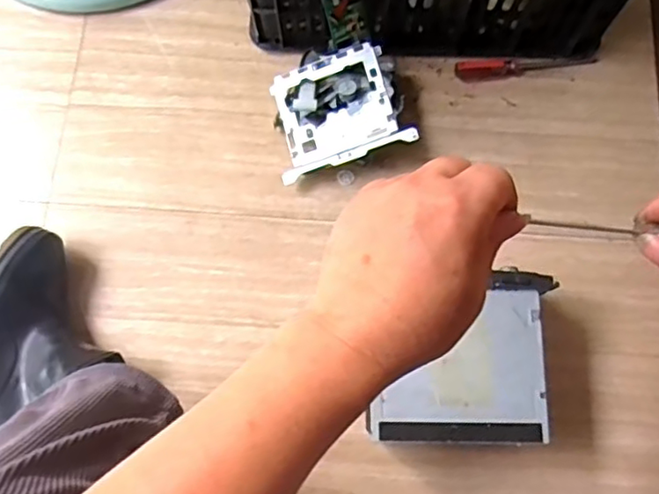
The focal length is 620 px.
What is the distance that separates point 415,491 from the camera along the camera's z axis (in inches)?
28.05

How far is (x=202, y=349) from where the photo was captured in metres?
0.751

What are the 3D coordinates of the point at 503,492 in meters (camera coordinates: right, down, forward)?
(0.201, 0.284, 0.716)

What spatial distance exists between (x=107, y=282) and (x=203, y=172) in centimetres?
18.5

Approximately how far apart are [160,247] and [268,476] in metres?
0.585

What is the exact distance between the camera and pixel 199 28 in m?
0.883

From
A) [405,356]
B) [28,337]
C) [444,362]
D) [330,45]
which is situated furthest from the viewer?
[330,45]

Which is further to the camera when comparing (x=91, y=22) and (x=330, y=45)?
(x=91, y=22)

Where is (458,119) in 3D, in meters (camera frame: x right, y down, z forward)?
(0.173, -0.170, 0.831)

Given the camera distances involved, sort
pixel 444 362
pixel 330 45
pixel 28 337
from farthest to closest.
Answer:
1. pixel 330 45
2. pixel 28 337
3. pixel 444 362

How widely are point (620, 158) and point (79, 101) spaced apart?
731 millimetres

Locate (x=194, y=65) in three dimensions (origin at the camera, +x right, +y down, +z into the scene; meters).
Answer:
(-0.189, -0.253, 0.868)

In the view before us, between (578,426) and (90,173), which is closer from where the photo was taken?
(578,426)

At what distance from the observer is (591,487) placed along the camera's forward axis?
715mm

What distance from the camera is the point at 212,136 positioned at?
835 mm

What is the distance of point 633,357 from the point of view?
29.65 inches

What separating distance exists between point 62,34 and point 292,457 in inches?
31.96

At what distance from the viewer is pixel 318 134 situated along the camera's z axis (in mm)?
789

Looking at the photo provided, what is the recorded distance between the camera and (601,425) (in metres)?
0.735

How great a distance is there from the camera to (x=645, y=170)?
0.817 meters

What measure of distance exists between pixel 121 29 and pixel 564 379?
0.754 m

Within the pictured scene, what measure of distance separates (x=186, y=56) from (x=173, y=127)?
109 millimetres

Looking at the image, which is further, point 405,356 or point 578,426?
point 578,426
